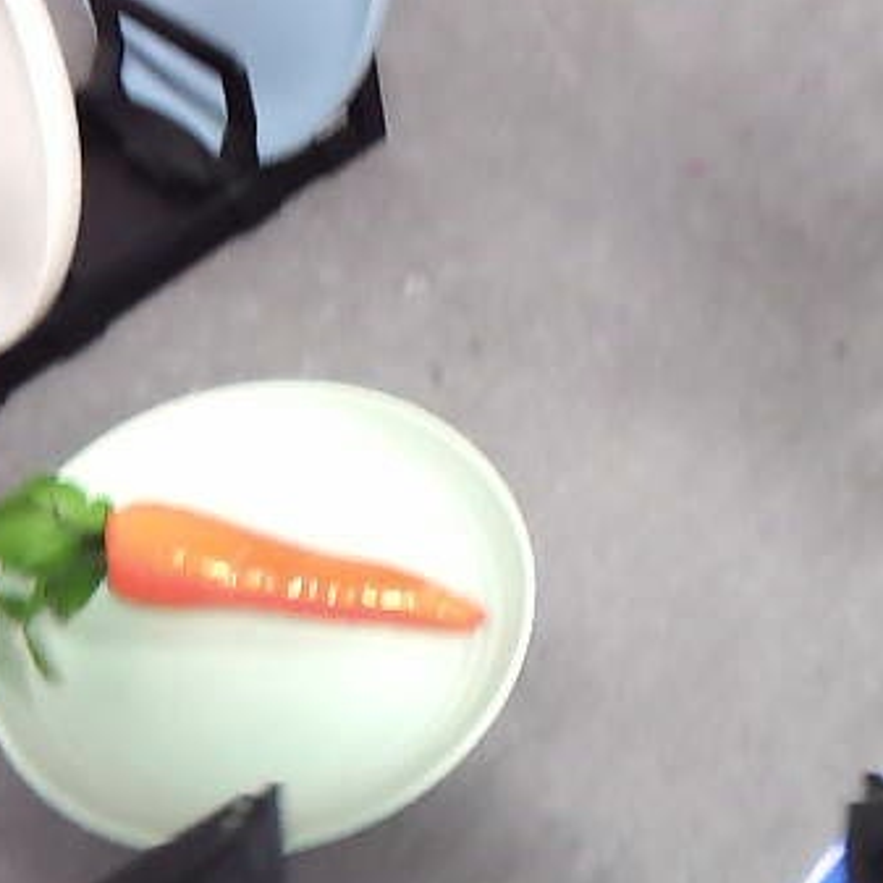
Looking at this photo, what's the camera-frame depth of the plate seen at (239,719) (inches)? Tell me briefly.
Maybe 17.2 in.
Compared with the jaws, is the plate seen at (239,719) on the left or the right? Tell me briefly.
Left, that's it.
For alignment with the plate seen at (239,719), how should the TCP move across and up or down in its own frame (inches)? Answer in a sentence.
Move the gripper 4.8 in to the left and 5.1 in down.
